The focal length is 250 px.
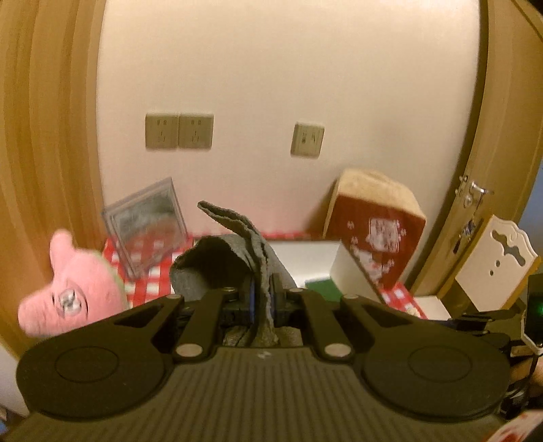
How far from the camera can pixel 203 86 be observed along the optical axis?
0.541 meters

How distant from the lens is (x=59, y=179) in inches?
14.12

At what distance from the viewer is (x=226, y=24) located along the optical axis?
1.552 ft

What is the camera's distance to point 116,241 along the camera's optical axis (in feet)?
1.529

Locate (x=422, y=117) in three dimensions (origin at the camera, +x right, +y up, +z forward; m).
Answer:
(0.546, 0.336, 0.696)

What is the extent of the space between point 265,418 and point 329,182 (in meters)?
0.746

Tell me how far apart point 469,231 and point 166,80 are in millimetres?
1173

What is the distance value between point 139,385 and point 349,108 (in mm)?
739

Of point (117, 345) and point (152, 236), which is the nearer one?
point (117, 345)

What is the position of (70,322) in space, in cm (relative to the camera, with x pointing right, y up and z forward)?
(-28.5, -15.7, 26.9)

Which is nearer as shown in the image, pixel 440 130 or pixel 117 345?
pixel 117 345

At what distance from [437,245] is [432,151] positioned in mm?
419

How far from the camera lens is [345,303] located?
0.086 m

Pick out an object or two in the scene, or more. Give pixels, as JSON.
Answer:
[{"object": "grey cloth", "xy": [234, 251]}]

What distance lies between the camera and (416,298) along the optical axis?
1030mm

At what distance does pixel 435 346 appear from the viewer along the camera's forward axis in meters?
0.052

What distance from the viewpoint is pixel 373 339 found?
61 mm

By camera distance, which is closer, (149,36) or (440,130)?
(149,36)
